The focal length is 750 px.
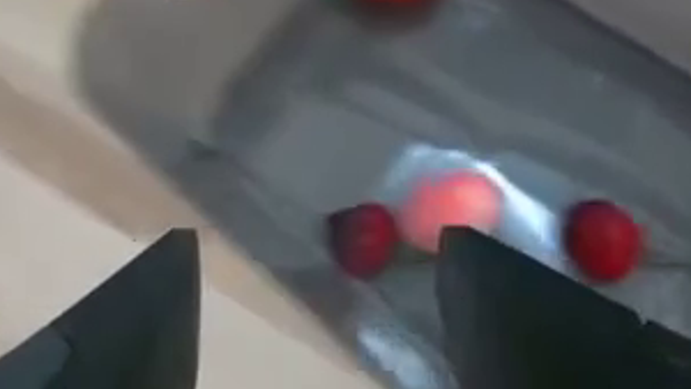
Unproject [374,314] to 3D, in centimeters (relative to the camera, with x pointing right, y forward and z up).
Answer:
(0.9, 26.0, -4.0)

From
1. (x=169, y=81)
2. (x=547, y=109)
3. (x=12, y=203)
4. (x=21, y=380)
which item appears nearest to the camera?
(x=21, y=380)

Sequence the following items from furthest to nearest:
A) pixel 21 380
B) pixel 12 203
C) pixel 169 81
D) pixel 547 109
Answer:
1. pixel 12 203
2. pixel 547 109
3. pixel 169 81
4. pixel 21 380

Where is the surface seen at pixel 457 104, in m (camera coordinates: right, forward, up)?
(0.038, 0.268, 0.032)

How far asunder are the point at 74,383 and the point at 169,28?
0.174m

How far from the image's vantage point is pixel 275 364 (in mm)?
261

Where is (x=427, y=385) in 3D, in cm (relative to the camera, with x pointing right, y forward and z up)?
(2.5, 25.1, -6.0)

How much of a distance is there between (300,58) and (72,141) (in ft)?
0.322

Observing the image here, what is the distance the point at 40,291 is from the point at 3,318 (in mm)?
18

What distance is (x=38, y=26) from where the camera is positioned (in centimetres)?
30.5

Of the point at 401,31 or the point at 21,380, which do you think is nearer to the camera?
the point at 21,380

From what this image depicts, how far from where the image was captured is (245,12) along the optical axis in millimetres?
264

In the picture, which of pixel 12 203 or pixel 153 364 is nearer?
pixel 153 364

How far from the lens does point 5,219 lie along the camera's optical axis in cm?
28.9

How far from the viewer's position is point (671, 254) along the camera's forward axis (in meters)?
0.248

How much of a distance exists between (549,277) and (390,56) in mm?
194

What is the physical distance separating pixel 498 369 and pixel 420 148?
7.11 inches

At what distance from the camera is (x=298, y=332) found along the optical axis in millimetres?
262

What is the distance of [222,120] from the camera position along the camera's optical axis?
28.1 centimetres

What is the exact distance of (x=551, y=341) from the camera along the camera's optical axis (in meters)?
0.078

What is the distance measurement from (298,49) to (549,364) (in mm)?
217

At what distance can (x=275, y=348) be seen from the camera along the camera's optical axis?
0.860 ft

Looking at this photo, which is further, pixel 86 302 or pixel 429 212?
pixel 429 212
